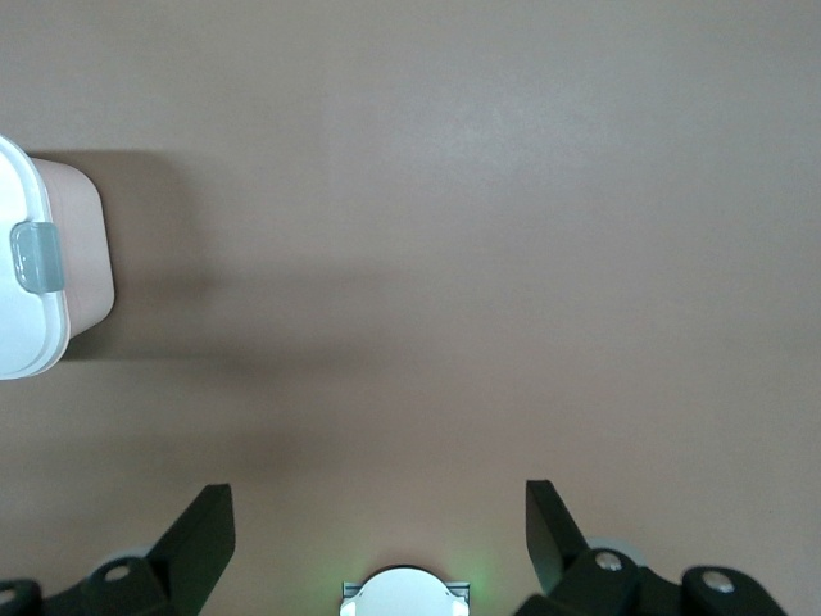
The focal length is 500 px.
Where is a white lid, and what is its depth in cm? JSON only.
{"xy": [32, 298], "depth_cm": 46.7}
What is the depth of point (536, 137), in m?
0.583
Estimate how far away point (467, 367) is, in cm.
64.8
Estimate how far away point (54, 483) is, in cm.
68.0
